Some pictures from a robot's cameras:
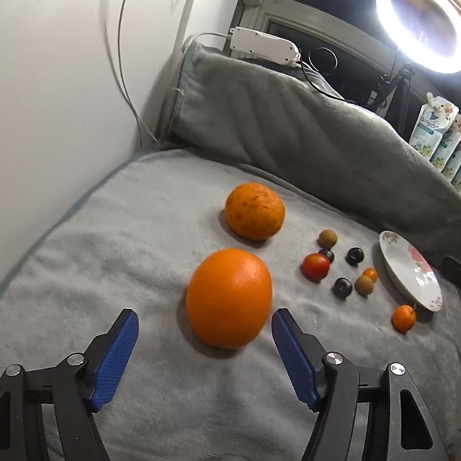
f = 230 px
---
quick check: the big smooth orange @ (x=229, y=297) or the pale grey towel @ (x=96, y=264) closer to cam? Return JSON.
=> {"estimate": "big smooth orange"}
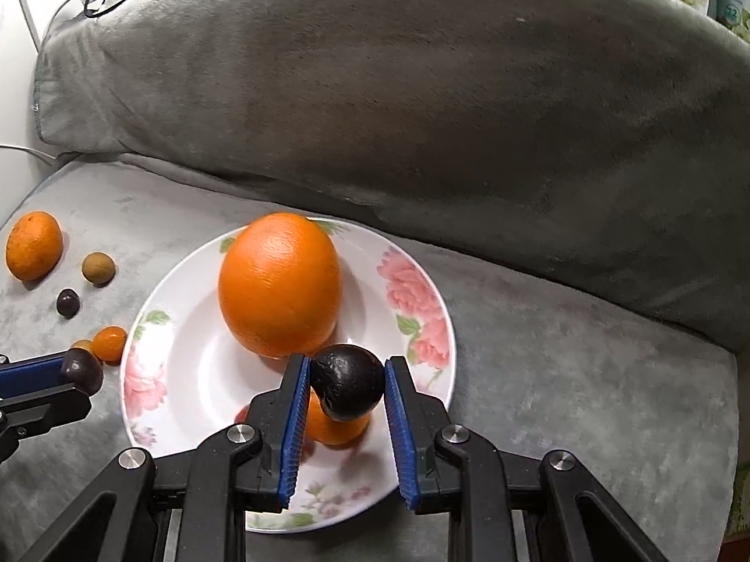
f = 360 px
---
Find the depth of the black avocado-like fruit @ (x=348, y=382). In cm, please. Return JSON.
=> {"estimate_cm": 11.4}
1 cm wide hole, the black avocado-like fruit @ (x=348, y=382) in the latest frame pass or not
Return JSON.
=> {"estimate": false}
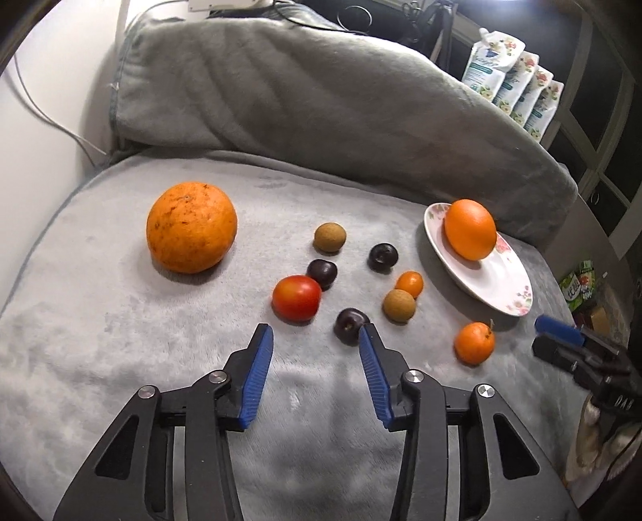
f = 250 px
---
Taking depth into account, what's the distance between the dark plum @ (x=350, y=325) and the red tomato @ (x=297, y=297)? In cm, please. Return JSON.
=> {"estimate_cm": 4.1}
